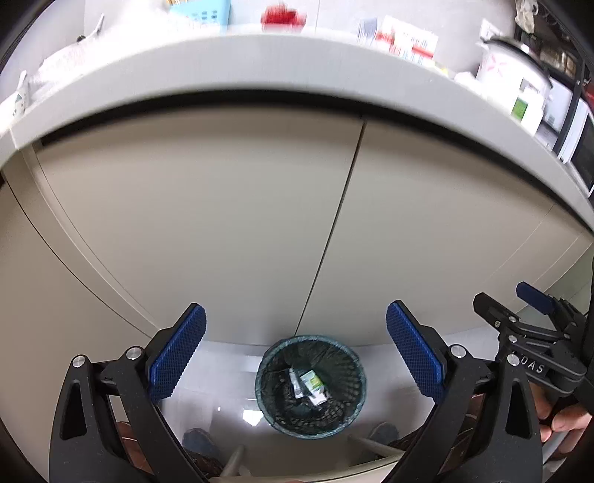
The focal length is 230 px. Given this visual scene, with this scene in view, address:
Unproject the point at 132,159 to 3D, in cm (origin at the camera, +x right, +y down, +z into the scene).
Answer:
(-15.2, -7.9, 16.2)

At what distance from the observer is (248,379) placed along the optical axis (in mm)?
674

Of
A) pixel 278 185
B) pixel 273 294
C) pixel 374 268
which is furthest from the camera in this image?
pixel 273 294

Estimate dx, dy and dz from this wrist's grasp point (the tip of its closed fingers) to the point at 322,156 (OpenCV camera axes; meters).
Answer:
(0.023, -0.106, 0.046)

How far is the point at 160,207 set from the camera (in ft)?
0.700

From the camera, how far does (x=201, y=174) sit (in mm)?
185

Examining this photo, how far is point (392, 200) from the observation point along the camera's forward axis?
21.1 cm

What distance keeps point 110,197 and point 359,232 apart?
11.45 inches

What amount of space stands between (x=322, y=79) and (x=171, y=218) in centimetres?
20.7

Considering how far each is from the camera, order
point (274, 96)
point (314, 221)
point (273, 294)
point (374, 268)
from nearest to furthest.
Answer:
point (274, 96) → point (314, 221) → point (374, 268) → point (273, 294)

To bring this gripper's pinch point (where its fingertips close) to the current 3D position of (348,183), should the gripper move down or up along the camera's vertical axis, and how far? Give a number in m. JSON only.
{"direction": "up", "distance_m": 0.090}

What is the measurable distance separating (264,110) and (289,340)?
52.3 centimetres

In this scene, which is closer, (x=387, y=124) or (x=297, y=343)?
(x=387, y=124)

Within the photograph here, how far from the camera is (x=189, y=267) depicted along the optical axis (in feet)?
1.007

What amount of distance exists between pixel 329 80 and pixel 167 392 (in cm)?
17.7

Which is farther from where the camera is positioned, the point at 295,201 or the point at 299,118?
the point at 295,201

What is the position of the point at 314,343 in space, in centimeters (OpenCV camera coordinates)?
(5.1, 26.5, 56.9)

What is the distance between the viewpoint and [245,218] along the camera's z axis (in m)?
0.232

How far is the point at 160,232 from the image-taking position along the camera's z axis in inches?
9.68

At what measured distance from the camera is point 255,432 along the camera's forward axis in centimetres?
55.9

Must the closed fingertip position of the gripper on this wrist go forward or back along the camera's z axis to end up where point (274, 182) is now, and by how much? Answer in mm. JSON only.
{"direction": "forward", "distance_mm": 67}

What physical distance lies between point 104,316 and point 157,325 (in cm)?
23.1

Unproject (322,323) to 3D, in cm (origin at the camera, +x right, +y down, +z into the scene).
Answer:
(6.1, 17.5, 48.4)

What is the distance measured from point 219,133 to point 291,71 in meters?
0.076

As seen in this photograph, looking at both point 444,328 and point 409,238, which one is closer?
point 409,238

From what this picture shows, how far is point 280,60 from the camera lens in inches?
3.97

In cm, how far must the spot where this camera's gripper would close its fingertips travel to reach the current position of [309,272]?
18.8
